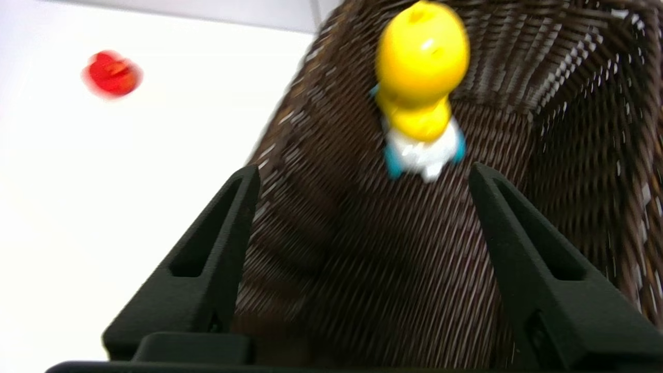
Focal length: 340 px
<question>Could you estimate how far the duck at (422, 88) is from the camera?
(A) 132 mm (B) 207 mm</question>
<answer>B</answer>
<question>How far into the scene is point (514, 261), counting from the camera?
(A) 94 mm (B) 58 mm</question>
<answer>A</answer>
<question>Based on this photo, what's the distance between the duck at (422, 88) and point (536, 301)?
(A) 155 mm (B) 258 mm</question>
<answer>A</answer>
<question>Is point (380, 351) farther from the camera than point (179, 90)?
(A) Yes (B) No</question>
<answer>B</answer>
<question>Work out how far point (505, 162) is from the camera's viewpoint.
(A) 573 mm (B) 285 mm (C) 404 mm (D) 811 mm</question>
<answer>B</answer>
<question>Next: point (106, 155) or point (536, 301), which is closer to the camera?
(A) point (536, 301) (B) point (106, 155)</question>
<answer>A</answer>
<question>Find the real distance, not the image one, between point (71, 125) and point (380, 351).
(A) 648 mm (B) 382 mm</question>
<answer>B</answer>
